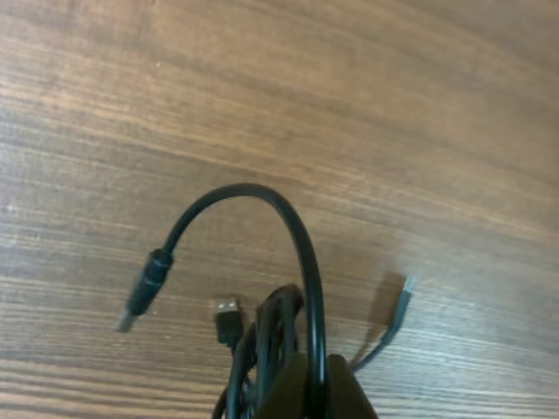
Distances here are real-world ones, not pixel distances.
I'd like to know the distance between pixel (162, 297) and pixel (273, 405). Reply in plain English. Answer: Close to 19.8 centimeters.
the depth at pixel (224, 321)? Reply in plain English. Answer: About 26.4 centimeters.
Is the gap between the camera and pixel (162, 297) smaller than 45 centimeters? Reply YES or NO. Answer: YES
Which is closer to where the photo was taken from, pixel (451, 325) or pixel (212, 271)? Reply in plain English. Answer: Looks like pixel (212, 271).
